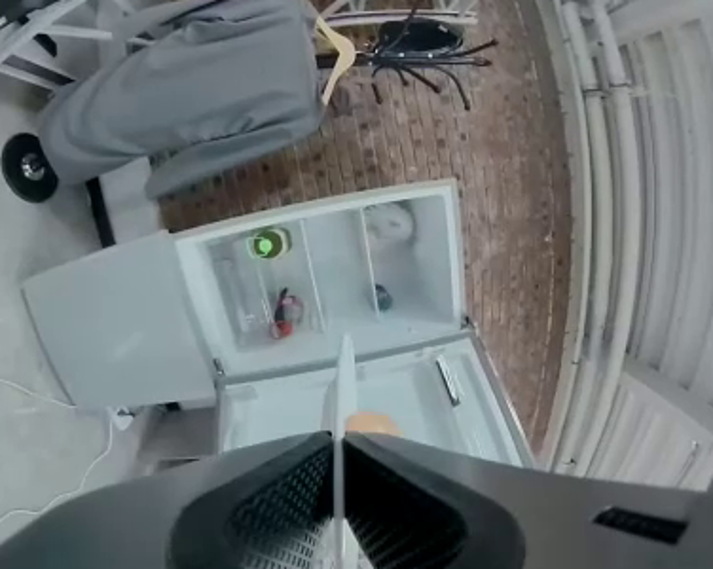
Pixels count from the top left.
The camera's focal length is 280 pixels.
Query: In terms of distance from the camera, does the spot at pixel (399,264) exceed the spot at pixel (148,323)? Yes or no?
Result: yes
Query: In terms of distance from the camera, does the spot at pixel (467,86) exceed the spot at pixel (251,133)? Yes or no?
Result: yes
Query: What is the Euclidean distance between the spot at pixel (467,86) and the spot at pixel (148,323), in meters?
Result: approx. 1.67 metres
